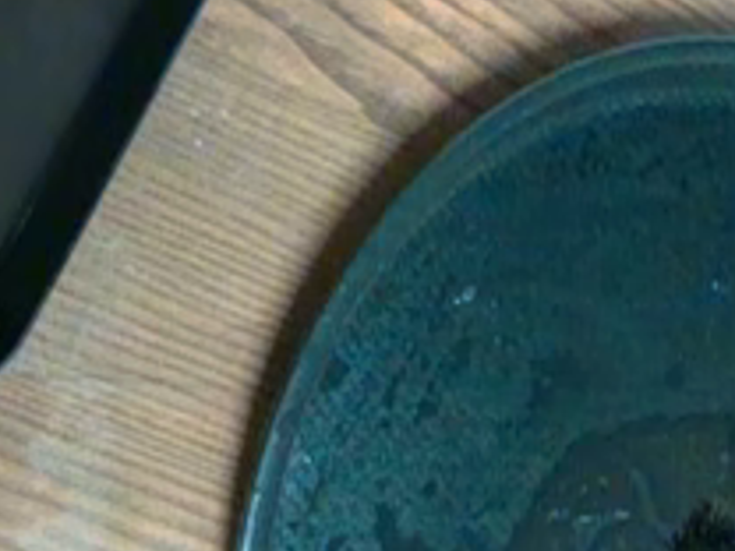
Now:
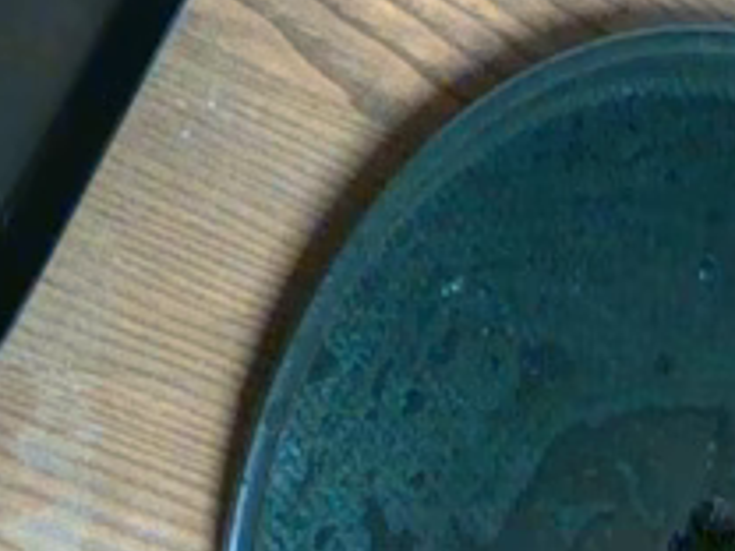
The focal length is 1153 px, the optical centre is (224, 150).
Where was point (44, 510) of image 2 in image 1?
[56, 517]
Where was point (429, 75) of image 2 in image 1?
[442, 85]
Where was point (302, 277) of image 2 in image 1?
[314, 286]
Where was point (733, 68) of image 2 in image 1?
out of view
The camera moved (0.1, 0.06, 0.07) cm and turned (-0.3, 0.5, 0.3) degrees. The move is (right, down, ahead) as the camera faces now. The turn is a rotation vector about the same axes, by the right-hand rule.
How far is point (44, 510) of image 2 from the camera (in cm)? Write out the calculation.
Match in image 1: (56, 517)
Lens distortion: small
Without the rotation = (56, 517) rotated by (0.3, -0.5, -0.3) degrees = (48, 512)
Disparity in x = 48 - 44 = 4 px, too small to triangulate
Estimated depth: about 31.4 cm
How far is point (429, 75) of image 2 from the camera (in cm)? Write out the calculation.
Match in image 1: (442, 85)
Lens distortion: small
Without the rotation = (442, 85) rotated by (0.3, -0.5, -0.3) degrees = (431, 78)
Disparity in y = 78 - 75 = 3 px, too small to triangulate
Estimated depth: about 36.7 cm
